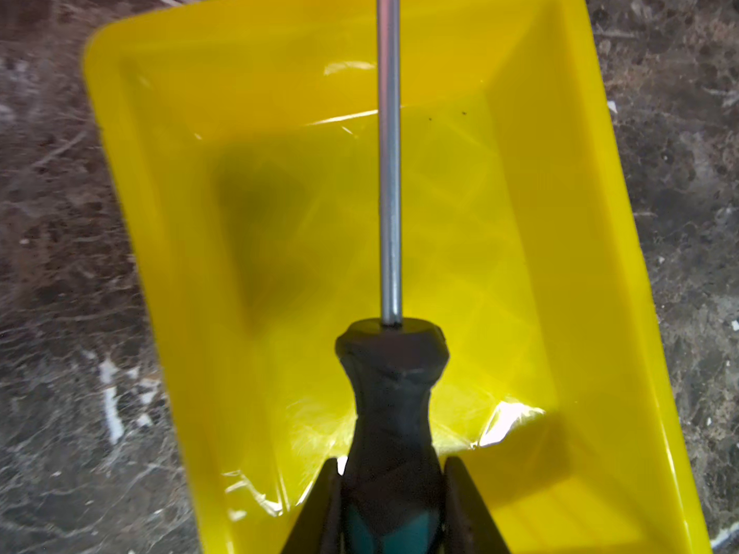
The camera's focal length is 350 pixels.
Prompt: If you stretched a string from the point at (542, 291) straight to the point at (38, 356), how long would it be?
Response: ~25.5 cm

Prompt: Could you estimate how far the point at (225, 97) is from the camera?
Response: ~15.3 cm

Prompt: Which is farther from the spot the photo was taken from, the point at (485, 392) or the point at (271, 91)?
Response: The point at (485, 392)

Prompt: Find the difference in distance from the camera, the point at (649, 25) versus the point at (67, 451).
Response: ~2.8 cm

